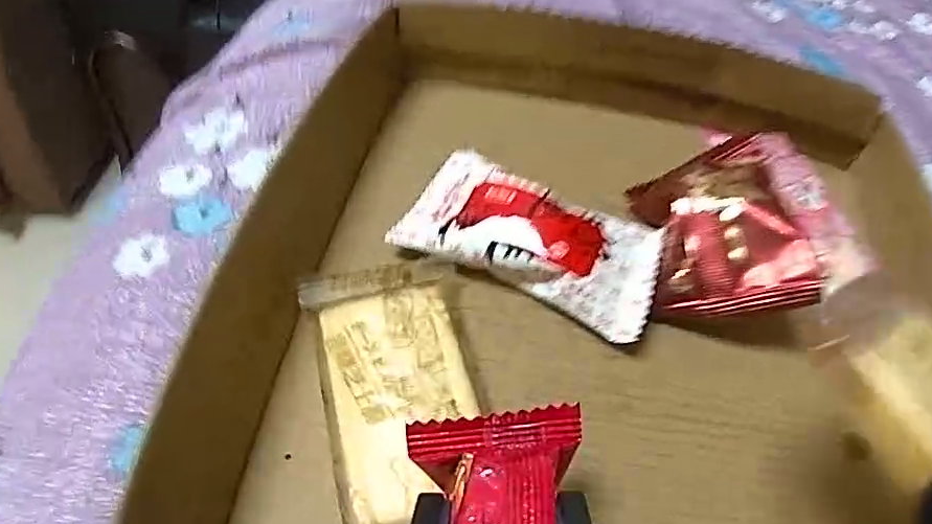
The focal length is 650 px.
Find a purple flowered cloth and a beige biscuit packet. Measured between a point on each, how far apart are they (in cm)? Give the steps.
Purple flowered cloth: at (88, 321), depth: about 16.5 cm
Beige biscuit packet: at (390, 372), depth: about 15.7 cm
Difference across the image: about 9.8 cm
Depth difference = 16.5 - 15.7 = 0.8 cm
Straight-line distance = sqrt(difference across the image^2 + depth difference^2) = sqrt(9.8^2 + 0.8^2) = 9.8 cm
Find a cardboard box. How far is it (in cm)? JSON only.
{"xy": [254, 268], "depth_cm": 15.4}
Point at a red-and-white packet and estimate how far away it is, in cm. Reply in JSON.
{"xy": [527, 241], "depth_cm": 17.5}
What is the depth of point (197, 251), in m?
0.18
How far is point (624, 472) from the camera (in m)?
0.16
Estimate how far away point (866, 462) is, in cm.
16.7
